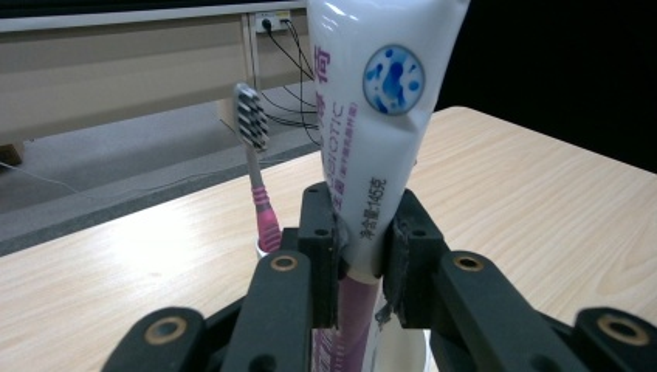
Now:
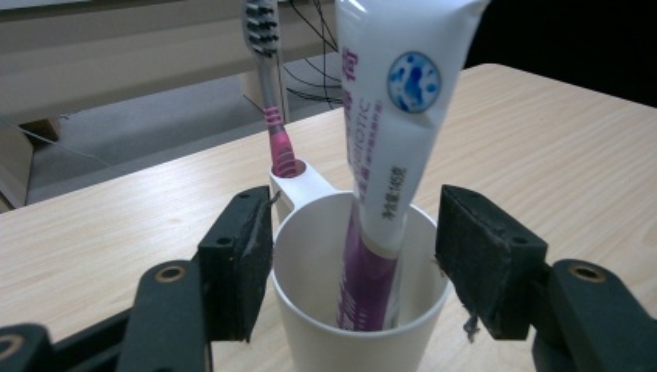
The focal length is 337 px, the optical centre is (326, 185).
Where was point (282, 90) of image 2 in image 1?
hidden
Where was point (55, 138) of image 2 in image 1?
[17, 162]
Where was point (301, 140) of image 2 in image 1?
[280, 186]
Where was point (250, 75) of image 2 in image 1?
[227, 100]
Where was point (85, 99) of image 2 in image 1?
[55, 125]
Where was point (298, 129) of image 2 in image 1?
[276, 174]
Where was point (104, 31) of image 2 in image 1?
[78, 57]
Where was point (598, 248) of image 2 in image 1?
[559, 298]
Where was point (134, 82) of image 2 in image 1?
[107, 108]
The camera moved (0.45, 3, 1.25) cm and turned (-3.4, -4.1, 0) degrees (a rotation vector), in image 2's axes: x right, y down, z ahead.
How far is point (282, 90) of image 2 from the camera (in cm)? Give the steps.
In image 1: hidden, so can't triangulate
Estimated depth ~ 165.5 cm
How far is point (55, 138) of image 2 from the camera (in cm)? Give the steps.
In image 1: (17, 162)
Lens distortion: small
Without the rotation = (17, 162) rotated by (3.4, 4.1, 0) degrees = (57, 144)
Parallax in y = 144 - 138 = 6 px, too small to triangulate
Estimated depth ~ 172.1 cm
